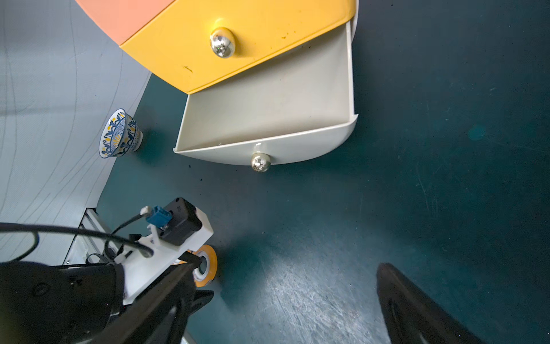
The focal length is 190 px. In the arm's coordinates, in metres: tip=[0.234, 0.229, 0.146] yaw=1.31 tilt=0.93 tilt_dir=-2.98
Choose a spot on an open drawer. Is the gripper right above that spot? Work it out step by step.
Open drawer: pixel (267, 143)
Where the gripper would land: (343, 262)
Gap right in the image ≈ -0.044 m
Gap up in the image ≈ 0.103 m
Image right, in the arm's axes = (cos(yaw), sin(yaw)) = (cos(1.31), sin(1.31)) = (0.258, 0.966)
Image up, in the arm's axes = (-sin(yaw), cos(yaw)) = (-0.966, 0.258)
Move = gap right * image right + gap up * image up = -0.044 * (0.258, 0.966) + 0.103 * (-0.966, 0.258) = (-0.111, -0.016) m
Goal = tip + move = (0.234, 0.229) + (-0.111, -0.016) = (0.123, 0.213) m
Distance to move = sqrt((-0.111)^2 + (-0.016)^2) = 0.112 m
Lined up (within 0.02 m)? 0.112 >= 0.02, so no
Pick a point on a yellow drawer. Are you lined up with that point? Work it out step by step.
Yellow drawer: pixel (267, 45)
Where the gripper would land: (343, 262)
Gap right in the image ≈ -0.029 m
Gap up in the image ≈ 0.187 m
Image right, in the arm's axes = (cos(yaw), sin(yaw)) = (cos(1.31), sin(1.31)) = (0.258, 0.966)
Image up, in the arm's axes = (-sin(yaw), cos(yaw)) = (-0.966, 0.258)
Move = gap right * image right + gap up * image up = -0.029 * (0.258, 0.966) + 0.187 * (-0.966, 0.258) = (-0.188, 0.020) m
Goal = tip + move = (0.234, 0.229) + (-0.188, 0.020) = (0.046, 0.249) m
Distance to move = sqrt((-0.188)^2 + 0.020^2) = 0.189 m
Lined up (within 0.02 m)? 0.189 >= 0.02, so no
